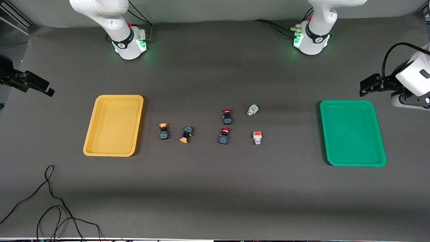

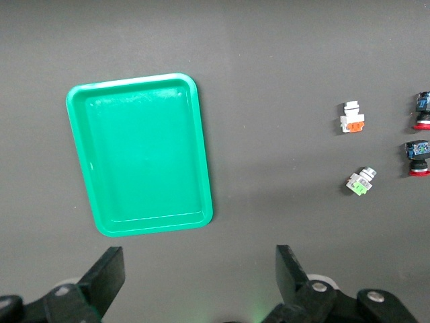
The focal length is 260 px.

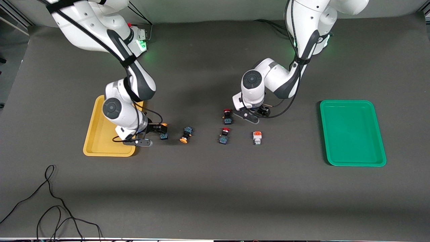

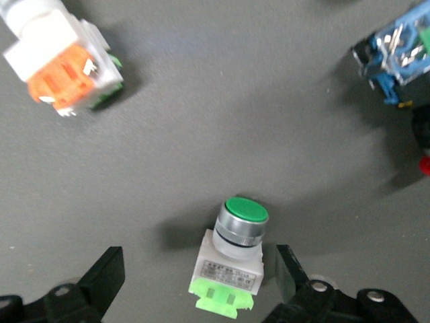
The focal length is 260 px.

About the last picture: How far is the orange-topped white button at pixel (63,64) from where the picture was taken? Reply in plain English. About 121 mm.
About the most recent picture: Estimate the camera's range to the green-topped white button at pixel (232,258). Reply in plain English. Somewhere near 139 mm.
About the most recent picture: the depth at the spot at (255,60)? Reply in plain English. Looks like 136 mm.
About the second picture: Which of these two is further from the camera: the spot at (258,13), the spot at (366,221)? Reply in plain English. The spot at (366,221) is further away.
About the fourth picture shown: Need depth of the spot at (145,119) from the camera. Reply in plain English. I'd estimate 152 mm.
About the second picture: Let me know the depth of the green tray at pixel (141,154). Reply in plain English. Estimated at 571 mm.
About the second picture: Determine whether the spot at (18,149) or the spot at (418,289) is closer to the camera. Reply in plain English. Pretty sure it's the spot at (18,149).
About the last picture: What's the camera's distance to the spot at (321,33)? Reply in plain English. Depth: 129 mm.
